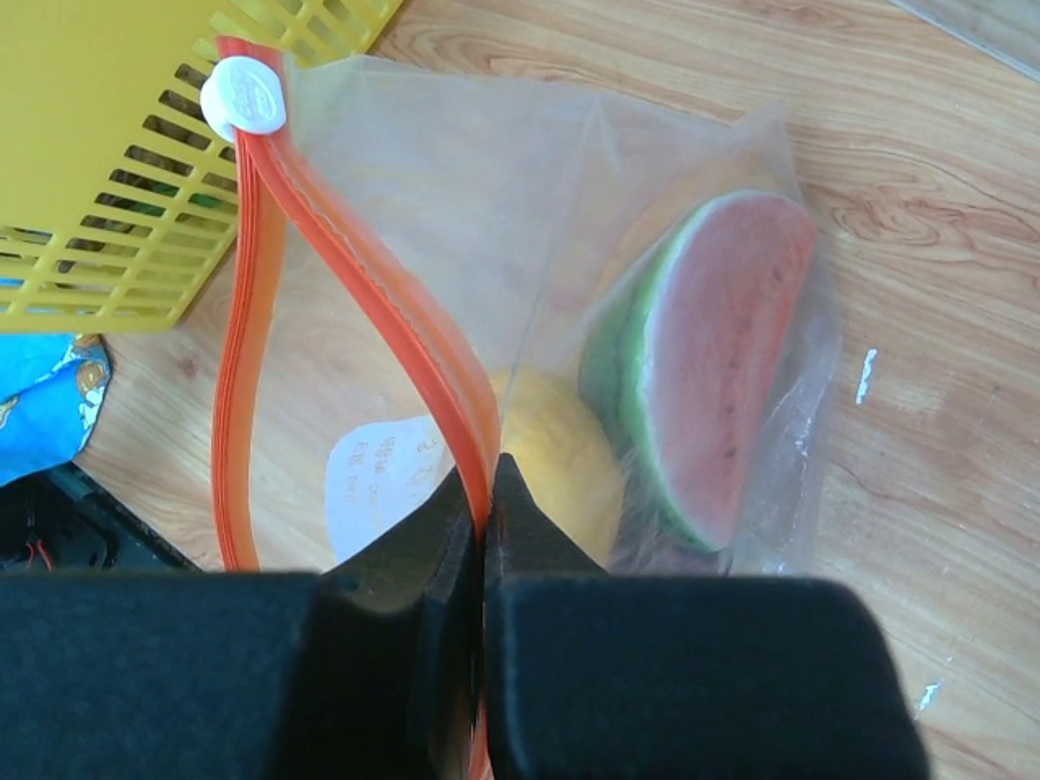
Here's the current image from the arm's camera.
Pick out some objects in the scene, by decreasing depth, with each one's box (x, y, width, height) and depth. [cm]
1. blue plastic package: [0, 335, 110, 151]; 47.7 cm
2. yellow plastic basket: [0, 0, 403, 333]; 33.8 cm
3. clear plastic container: [239, 57, 599, 515]; 27.7 cm
4. watermelon slice: [578, 190, 238, 362]; 25.3 cm

